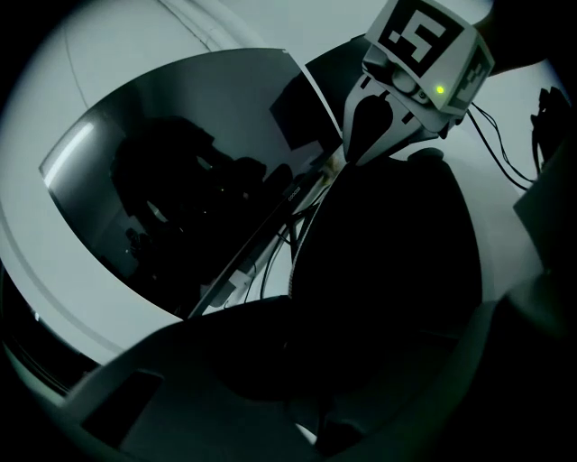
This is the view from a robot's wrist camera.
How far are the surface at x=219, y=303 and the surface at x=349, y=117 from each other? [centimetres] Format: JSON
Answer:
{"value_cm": 44.7}
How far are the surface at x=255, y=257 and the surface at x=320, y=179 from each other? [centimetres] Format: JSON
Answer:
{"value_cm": 36.7}
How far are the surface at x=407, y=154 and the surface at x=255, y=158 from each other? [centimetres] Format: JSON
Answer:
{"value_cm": 46.1}
